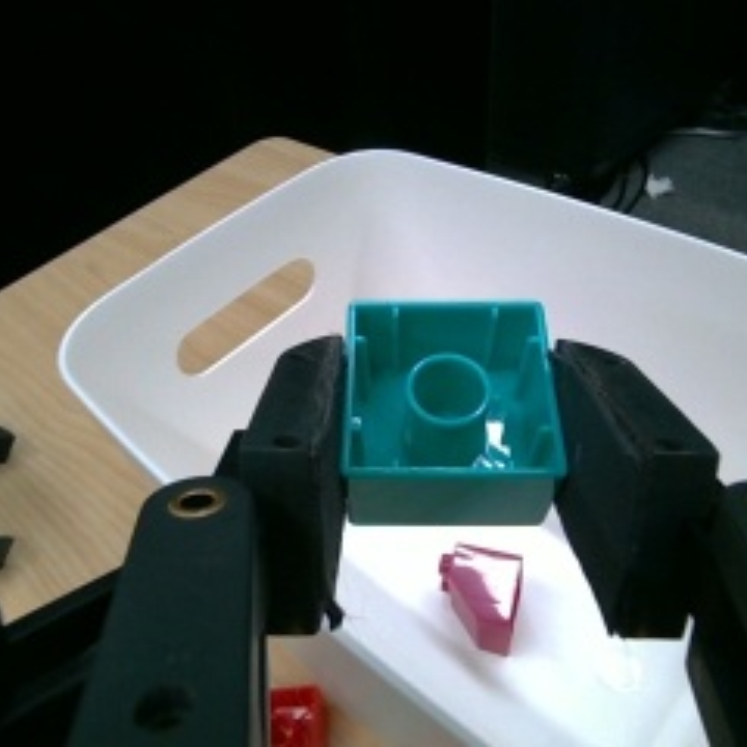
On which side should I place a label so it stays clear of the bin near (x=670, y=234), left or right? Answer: Left.
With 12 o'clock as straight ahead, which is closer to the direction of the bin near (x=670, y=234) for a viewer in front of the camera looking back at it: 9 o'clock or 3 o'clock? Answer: 9 o'clock.
